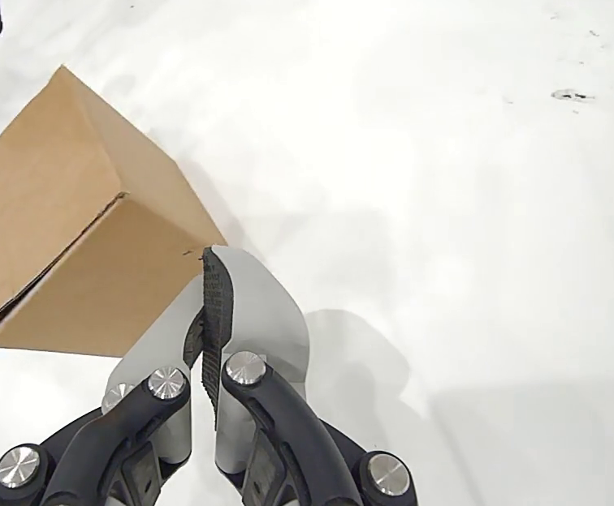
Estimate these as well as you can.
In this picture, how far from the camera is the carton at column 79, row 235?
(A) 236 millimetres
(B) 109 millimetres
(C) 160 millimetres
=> (B)
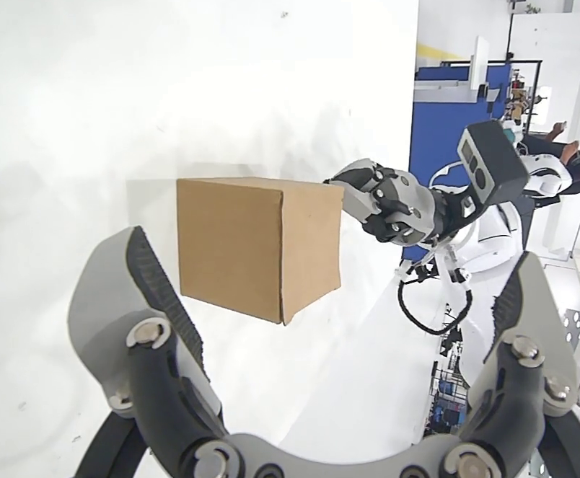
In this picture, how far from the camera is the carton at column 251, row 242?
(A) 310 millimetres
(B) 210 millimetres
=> (B)
